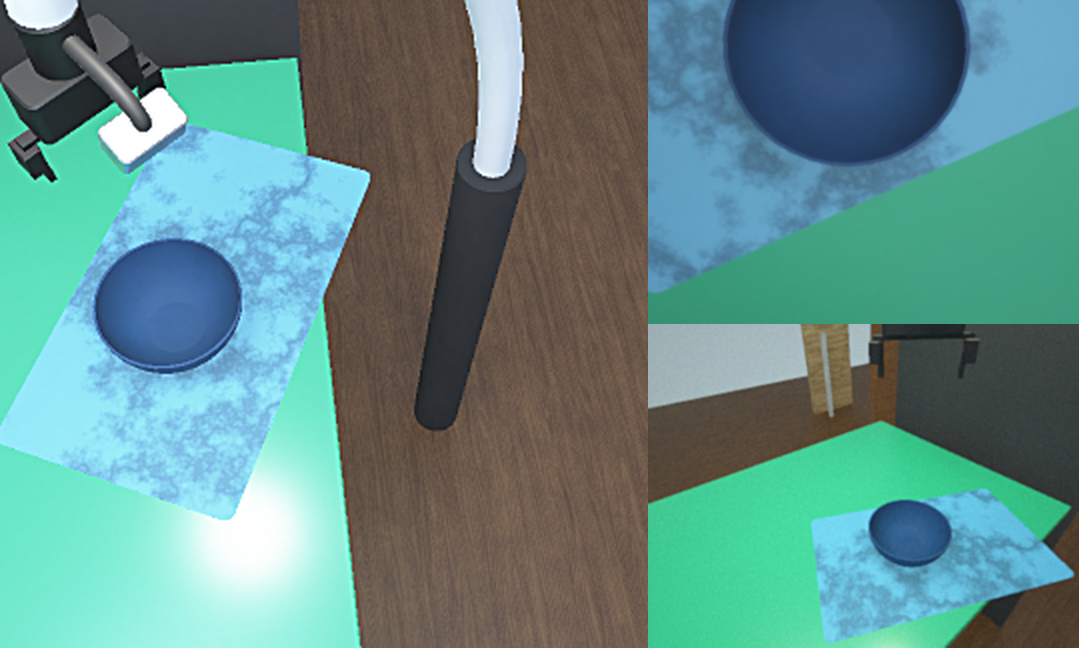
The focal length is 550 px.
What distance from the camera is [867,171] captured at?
0.483 m

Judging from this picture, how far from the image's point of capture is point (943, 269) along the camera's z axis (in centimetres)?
52.6

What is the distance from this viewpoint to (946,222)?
504mm

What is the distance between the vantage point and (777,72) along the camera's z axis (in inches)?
16.77

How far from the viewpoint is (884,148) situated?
1.361 feet

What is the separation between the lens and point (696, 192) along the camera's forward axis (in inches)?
19.41
